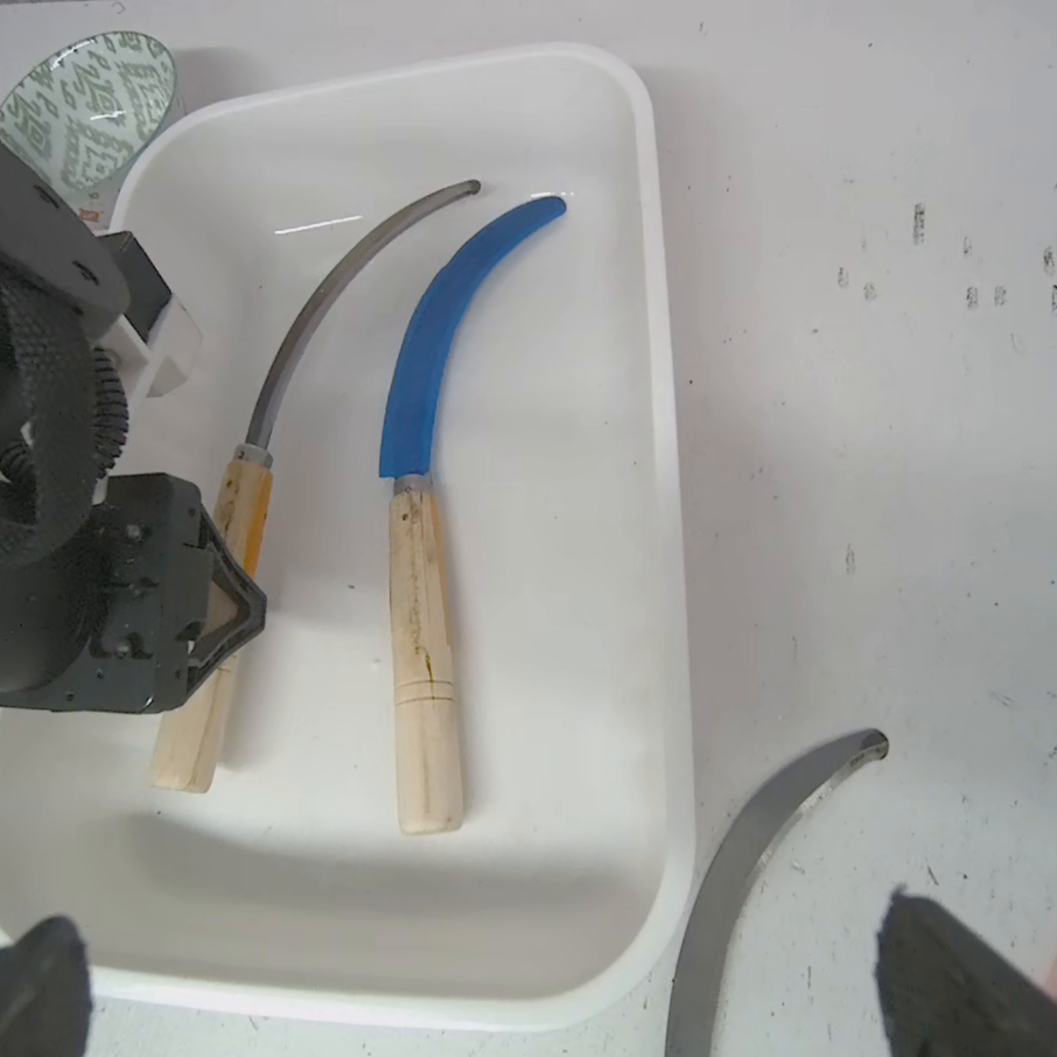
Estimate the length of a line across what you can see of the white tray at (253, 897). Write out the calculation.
Physical size ≈ 35.4 cm
Edges: (326, 84), (326, 1017)
Size in the image = 1017 − 84 = 933 px
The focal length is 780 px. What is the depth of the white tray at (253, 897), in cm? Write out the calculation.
Depth = focal length × physical size ÷ size in the image = 780 × 35.4 ÷ 933 = 29.6 cm
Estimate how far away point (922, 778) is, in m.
0.27
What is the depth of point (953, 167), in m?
0.37
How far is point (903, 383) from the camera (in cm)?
32.9
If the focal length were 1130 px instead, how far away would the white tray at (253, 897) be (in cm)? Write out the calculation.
Depth = focal length × physical size ÷ size in the image = 1130 × 35.4 ÷ 933 = 42.9 cm
